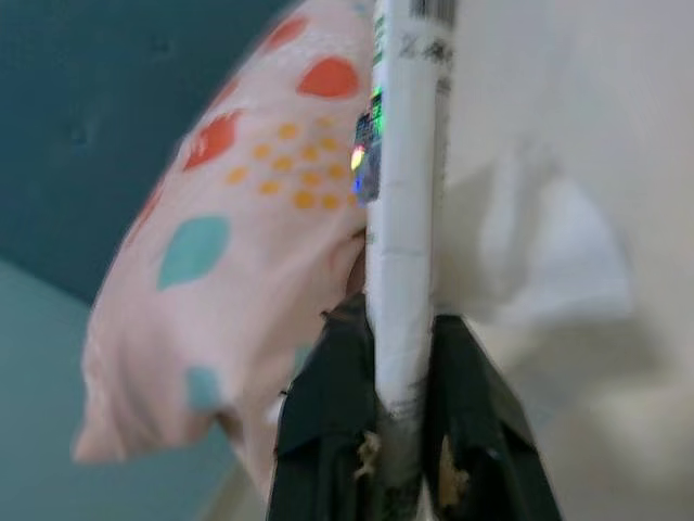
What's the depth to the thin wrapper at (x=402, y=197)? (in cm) 6.9
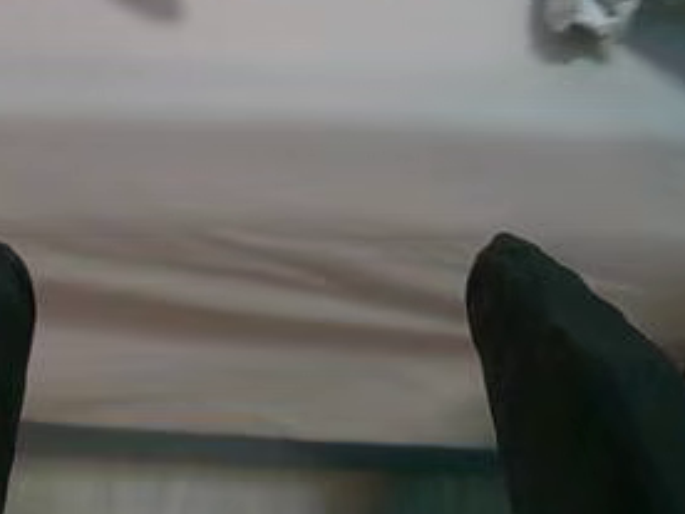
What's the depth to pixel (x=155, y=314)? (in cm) 30.6
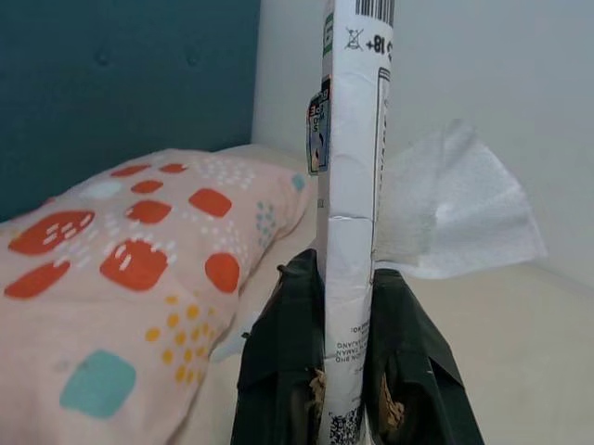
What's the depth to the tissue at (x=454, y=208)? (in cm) 10.6
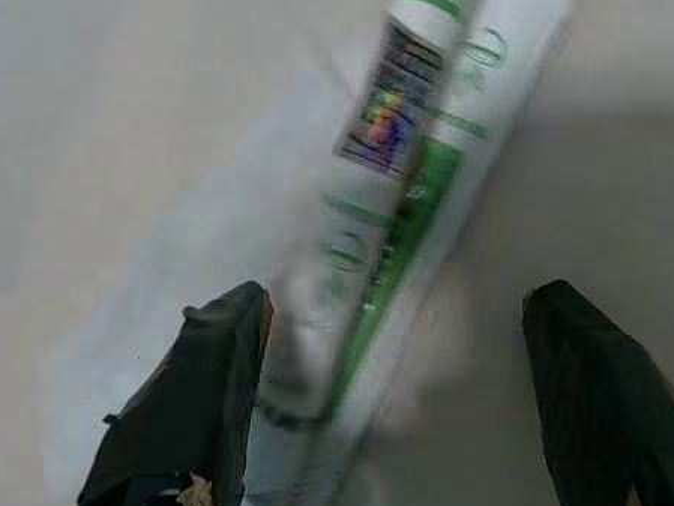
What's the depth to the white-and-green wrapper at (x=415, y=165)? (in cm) 9.9
